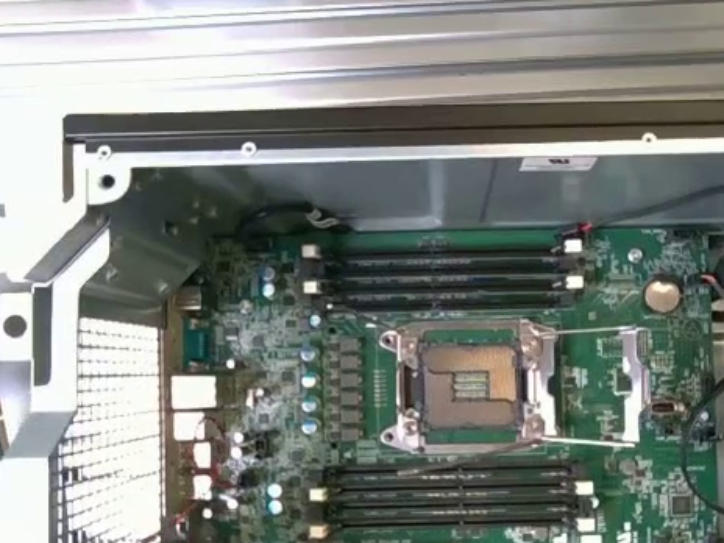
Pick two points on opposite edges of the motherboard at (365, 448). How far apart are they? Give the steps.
Real size ≈ 28.5 cm
Opposite edges: (182, 461), (681, 426)
Size in pixels = sqrt((681 - 182)^2 + (461 - 426)^2) = 500 px
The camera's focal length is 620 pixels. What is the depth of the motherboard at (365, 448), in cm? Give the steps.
Depth = focal length * real size / size in pixels = 620 * 28.5 / 500 = 35.3 cm
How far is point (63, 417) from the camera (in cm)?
21.8
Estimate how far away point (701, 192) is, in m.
0.286
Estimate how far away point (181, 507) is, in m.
0.335
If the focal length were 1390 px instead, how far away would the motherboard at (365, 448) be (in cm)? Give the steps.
Depth = focal length * real size / size in pixels = 1390 * 28.5 / 500 = 79.2 cm
